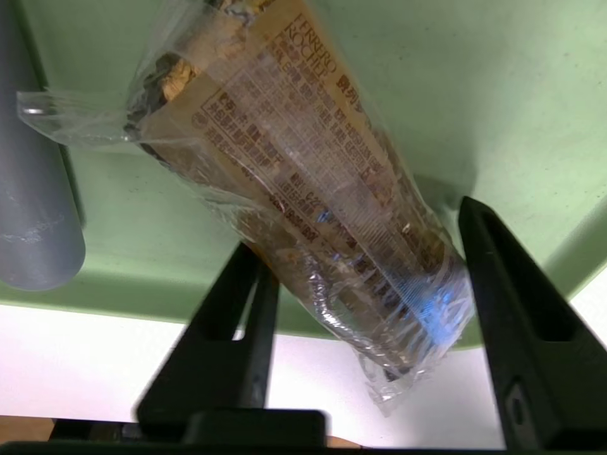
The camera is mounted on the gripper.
From the lens, the long wrapped snack @ (307, 189) is about three inches away.
Seen from the camera, the point at (507, 404) lies at a depth of three inches.
The estimated distance from the point at (314, 151) to the point at (372, 240) is one inch.
In camera coordinates, the point at (372, 240) has a depth of four inches.
The z-distance from the camera to the point at (314, 151) is three inches.
The direct distance between the long wrapped snack @ (307, 189) and the point at (186, 202) works out to two inches.
In camera coordinates, the point at (446, 207) has a depth of five inches.
